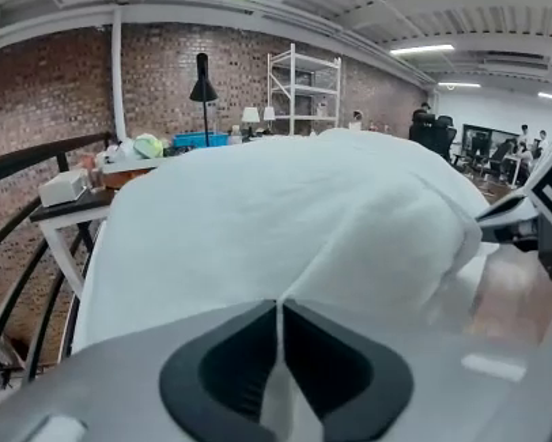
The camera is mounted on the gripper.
[INFO] measured depth of the spot at (279,38): 256 centimeters.
[INFO] measured depth of the spot at (401,133): 516 centimeters.
[INFO] measured depth of the spot at (162,25): 175 centimeters.
[INFO] measured depth of the spot at (151,102): 213 centimeters.
[INFO] measured depth of the spot at (102,60): 159 centimeters.
[INFO] measured depth of the spot at (185,76): 220 centimeters.
[INFO] range to the spot at (420,76): 419 centimeters.
[INFO] the spot at (102,60) to the spot at (279,38) straight line: 258 centimeters.
